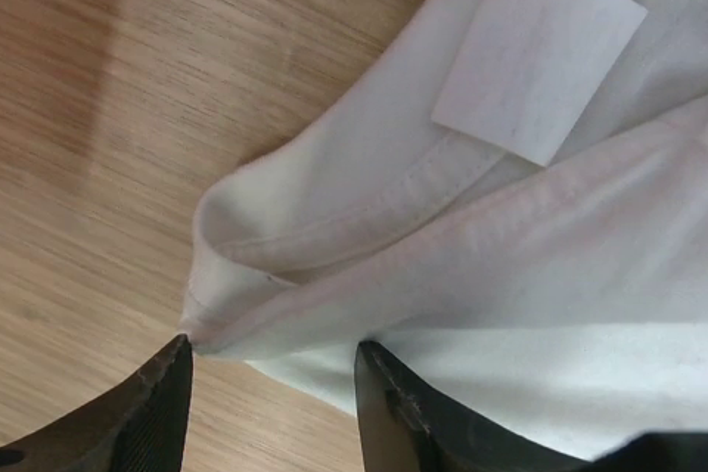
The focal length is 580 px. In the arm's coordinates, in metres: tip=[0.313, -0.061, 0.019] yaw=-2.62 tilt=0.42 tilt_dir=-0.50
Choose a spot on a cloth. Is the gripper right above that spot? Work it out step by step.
Cloth: at (575, 297)
Spot straight below the gripper: (280, 348)
Gap right in the picture ≈ 0.067 m
Gap up in the picture ≈ 0.025 m
Picture right, in the arm's axes = (cos(yaw), sin(yaw)) = (cos(-2.62), sin(-2.62)) = (-0.867, -0.498)
Picture up, in the arm's axes = (-sin(yaw), cos(yaw)) = (0.498, -0.867)
Move = gap right × picture right + gap up × picture up = 0.067 × (-0.867, -0.498) + 0.025 × (0.498, -0.867) = (-0.046, -0.055) m
Target = tip + move = (0.313, -0.061) + (-0.046, -0.055) = (0.267, -0.116) m
Length of the move = √((-0.046)² + (-0.055)²) = 0.072 m
Lined up (within 0.02 m)? 0.072 ≥ 0.02, so no
